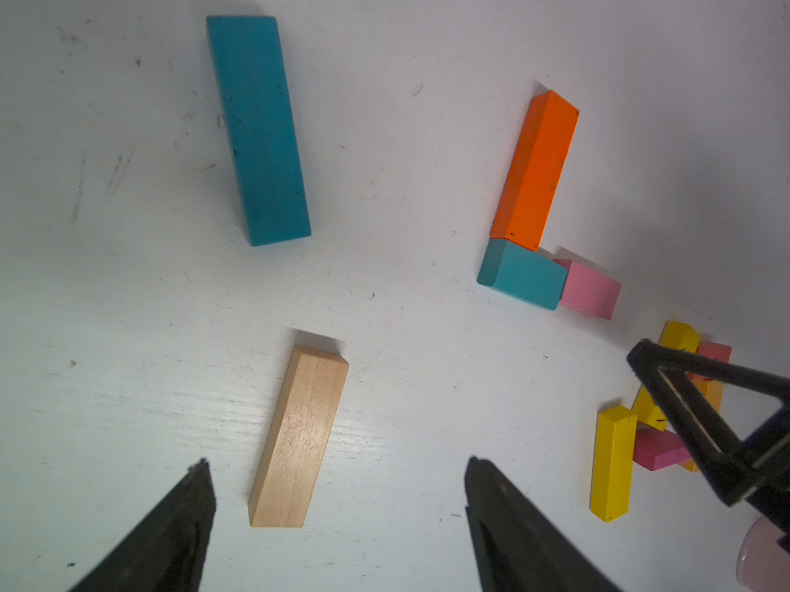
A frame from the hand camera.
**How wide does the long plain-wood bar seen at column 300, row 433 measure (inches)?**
Approx. 1.2 inches.

